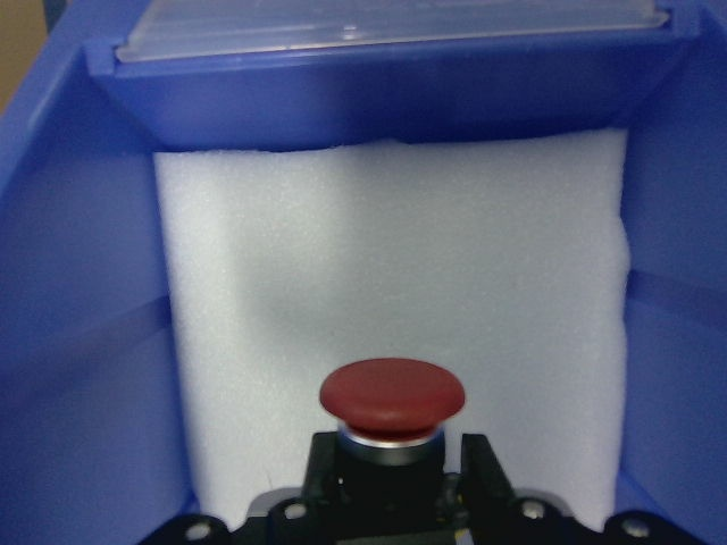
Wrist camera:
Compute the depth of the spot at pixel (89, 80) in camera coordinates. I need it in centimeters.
15.2 centimeters, roughly.
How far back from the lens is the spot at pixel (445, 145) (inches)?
Its depth is about 7.6 inches.
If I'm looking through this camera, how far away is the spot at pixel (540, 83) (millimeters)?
It's roughly 167 millimeters from the lens.
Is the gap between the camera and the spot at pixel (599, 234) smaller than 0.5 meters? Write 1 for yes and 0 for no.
1
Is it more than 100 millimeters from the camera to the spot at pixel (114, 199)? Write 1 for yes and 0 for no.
1
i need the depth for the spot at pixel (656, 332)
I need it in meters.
Around 0.179 meters.
